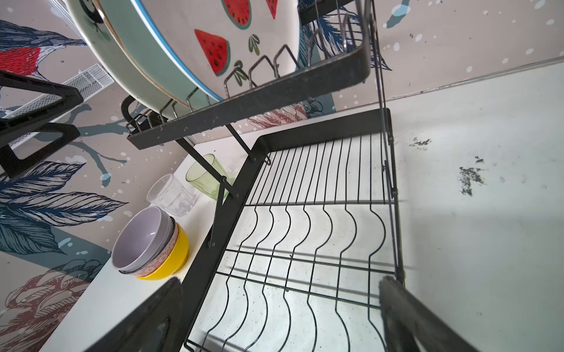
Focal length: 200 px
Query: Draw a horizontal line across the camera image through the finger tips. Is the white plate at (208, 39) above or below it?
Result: In the camera image, the white plate at (208, 39) is above the finger tips.
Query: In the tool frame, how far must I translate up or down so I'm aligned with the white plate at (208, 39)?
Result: Shift 10.6 cm up.
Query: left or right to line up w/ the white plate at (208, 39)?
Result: Left, no doubt.
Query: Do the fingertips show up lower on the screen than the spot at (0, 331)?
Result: No.
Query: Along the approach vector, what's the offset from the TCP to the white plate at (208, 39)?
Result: Roughly 12.3 cm ahead of the tips.
